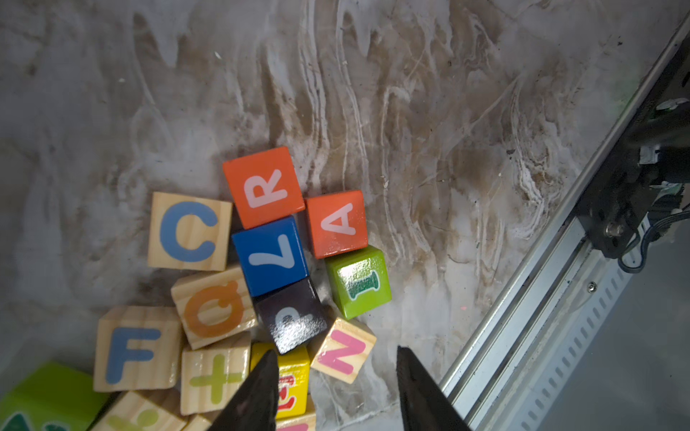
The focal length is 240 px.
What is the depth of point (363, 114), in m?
0.137
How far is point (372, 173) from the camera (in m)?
0.143
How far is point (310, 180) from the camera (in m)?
0.132
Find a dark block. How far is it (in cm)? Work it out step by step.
Pixel: (291, 313)
Edge pixels: (265, 327), (320, 303)
Span in pixels = sqrt((320 - 265)**2 + (327 - 303)**2) = 60 px
Actual span ~ 2.9 cm
Depth = focal length * actual span / span in pixels = 240 * 2.9 / 60 = 11.6 cm
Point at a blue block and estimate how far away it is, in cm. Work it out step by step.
Pixel: (269, 246)
Edge pixels: (262, 225), (282, 286)
Span in pixels = sqrt((282 - 262)**2 + (286 - 225)**2) = 64 px
Actual span ~ 3.0 cm
Depth = focal length * actual span / span in pixels = 240 * 3.0 / 64 = 11.2 cm
